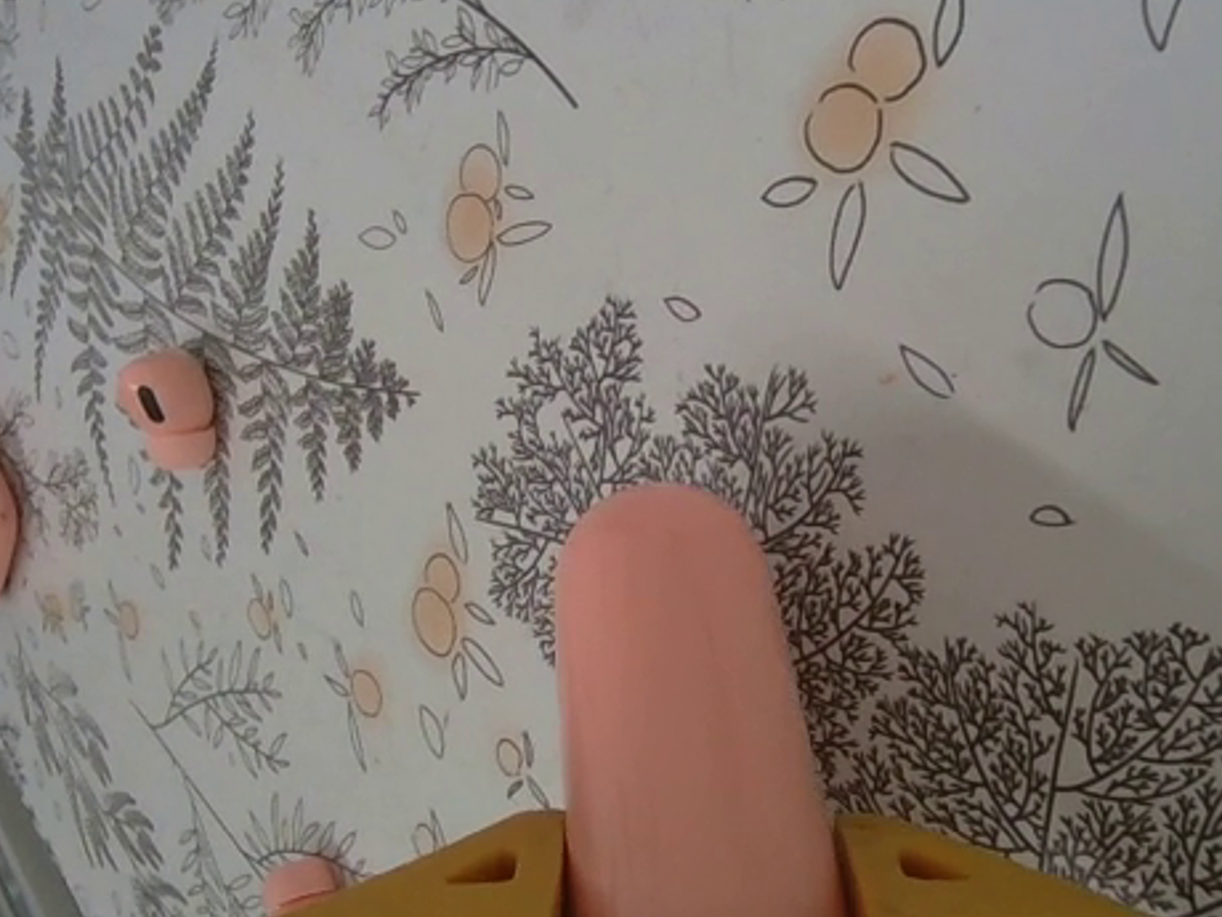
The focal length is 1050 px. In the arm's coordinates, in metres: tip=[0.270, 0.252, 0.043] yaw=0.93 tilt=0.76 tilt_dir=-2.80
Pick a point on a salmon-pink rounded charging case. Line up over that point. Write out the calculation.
Salmon-pink rounded charging case: pixel (684, 758)
Spot straight below the gripper: (875, 782)
Error right in the image ~ 0.005 m, after correcting for the viewing angle (in raw pixels, the point is left of the landing spot)
Error up in the image ~ 0.014 m
Image right, in the arm's axes = (cos(yaw), sin(yaw)) = (cos(0.93), sin(0.93)) = (0.598, 0.802)
Image up, in the arm's axes = (-sin(yaw), cos(yaw)) = (-0.802, 0.598)
Move = error right * image right + error up * image up = 0.005 * (0.598, 0.802) + 0.014 * (-0.802, 0.598) = (-0.008, 0.012) m
Goal = tip + move = (0.270, 0.252) + (-0.008, 0.012) = (0.262, 0.264) m
Distance to move = sqrt((-0.008)**2 + 0.012**2) = 0.014 m
Already lined up (within 0.02 m)? 0.014 < 0.02, so yes
